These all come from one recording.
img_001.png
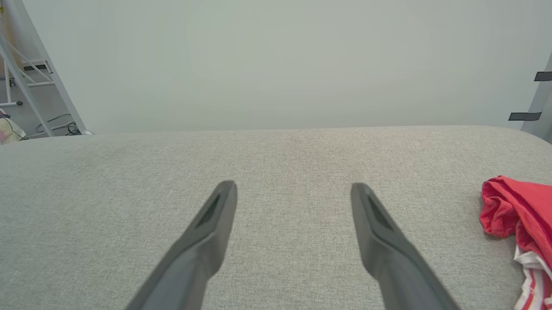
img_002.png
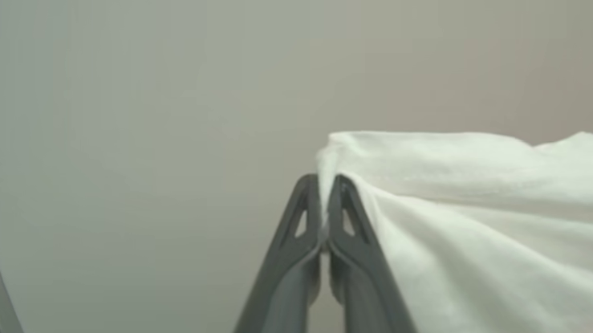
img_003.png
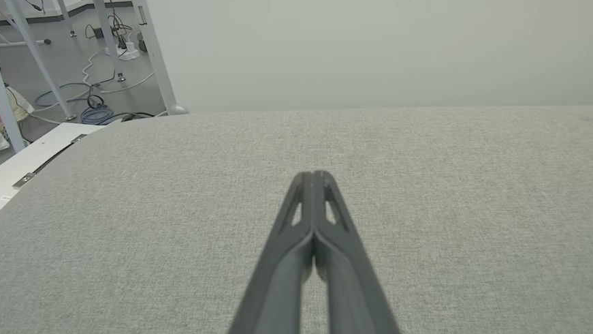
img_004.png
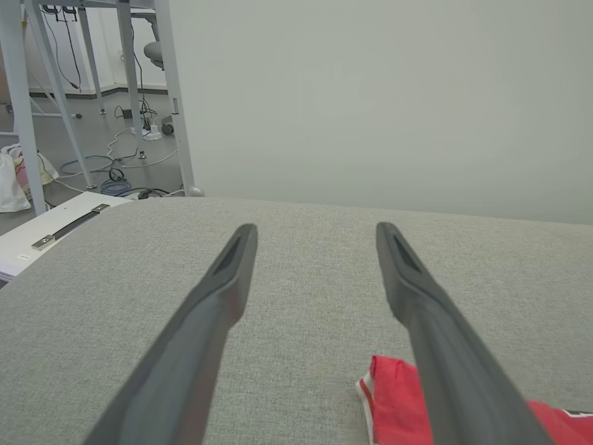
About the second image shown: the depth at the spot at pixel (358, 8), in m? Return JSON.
{"estimate_m": 0.252}
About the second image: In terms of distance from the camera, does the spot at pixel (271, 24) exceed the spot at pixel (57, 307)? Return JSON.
{"estimate": false}
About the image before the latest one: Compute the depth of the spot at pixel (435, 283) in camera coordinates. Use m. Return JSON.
{"estimate_m": 0.234}
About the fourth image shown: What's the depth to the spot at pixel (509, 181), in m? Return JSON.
{"estimate_m": 0.638}
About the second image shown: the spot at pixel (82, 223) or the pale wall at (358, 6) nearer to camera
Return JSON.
{"estimate": "pale wall at (358, 6)"}
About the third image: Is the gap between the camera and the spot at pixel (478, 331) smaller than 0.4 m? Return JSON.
{"estimate": true}
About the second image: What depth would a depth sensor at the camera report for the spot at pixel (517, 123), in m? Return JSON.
{"estimate_m": 0.280}
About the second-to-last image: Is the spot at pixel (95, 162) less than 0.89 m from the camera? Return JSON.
{"estimate": true}
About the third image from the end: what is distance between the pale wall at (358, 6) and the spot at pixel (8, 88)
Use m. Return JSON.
{"estimate_m": 0.268}
